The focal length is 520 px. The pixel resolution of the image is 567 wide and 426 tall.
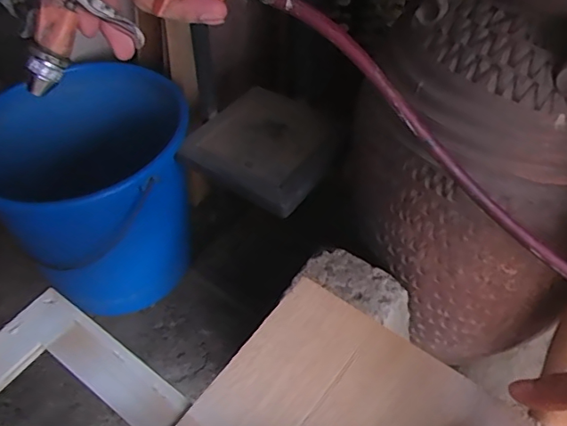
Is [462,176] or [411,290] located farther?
[411,290]

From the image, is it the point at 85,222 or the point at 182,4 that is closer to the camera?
the point at 182,4

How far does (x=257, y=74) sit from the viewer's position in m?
1.045

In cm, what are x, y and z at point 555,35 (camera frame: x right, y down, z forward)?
(24.6, -16.1, 48.2)

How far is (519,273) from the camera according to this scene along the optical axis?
57.1 cm

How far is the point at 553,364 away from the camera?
61.5 centimetres

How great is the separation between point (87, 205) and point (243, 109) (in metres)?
0.289

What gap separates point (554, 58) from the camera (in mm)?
478

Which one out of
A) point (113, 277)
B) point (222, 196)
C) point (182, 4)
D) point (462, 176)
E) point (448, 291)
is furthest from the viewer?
point (222, 196)

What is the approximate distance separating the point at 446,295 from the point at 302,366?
324 millimetres

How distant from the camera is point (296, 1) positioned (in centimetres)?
35.2

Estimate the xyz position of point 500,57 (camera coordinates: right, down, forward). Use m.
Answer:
(0.201, -0.144, 0.491)

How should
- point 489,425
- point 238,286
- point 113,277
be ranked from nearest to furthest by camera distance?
point 489,425 → point 113,277 → point 238,286

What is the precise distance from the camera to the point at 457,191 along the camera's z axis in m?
0.533

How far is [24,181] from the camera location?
841 millimetres

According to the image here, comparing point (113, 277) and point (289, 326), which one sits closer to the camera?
point (289, 326)

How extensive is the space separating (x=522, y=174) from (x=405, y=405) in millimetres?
258

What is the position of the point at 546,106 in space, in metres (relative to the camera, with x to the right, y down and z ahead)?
(0.235, -0.095, 0.477)

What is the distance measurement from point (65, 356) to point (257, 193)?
36.3cm

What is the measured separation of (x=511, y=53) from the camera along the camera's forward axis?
0.489 metres

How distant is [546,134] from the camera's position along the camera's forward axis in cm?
48.2

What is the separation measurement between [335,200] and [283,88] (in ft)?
0.922

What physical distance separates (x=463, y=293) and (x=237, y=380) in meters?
0.355
